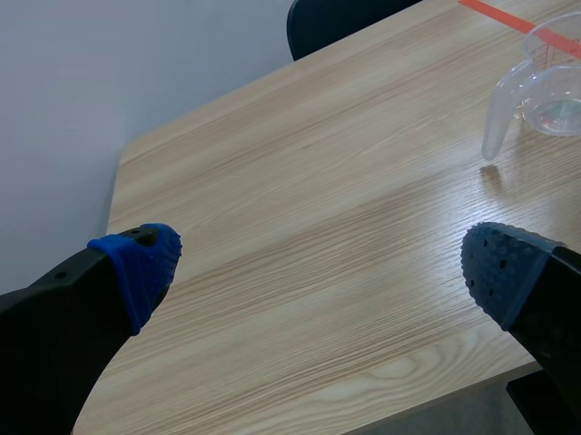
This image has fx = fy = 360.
From the camera, how far is the surface at x=538, y=118? No need to be exact.
Answer:
Depth: 14 in.
Distance, the surface at x=486, y=99 to the surface at x=165, y=377? No need to be exact.
Answer:
approx 18 in
closest to cam between the surface at x=530, y=180 and the surface at x=63, y=53?
Answer:
That's the surface at x=530, y=180.
Please tell me the depth of the surface at x=391, y=404 as seen from the camera. No need to be exact.
Answer:
The surface at x=391, y=404 sits about 10 in away.
Let me know the depth of the surface at x=165, y=377. No need to be exact.
Answer:
Maybe 13 in.
So how far is the surface at x=448, y=260 from the surface at x=530, y=180? No need to be exact.
Answer:
approx 5 in
Where along the depth axis is the surface at x=486, y=99, counting from the camera? No need to be exact.
Answer:
That's 17 in.
Could you estimate how far the surface at x=448, y=260 is from the camera? No need to be exact.
Answer:
12 in from the camera.
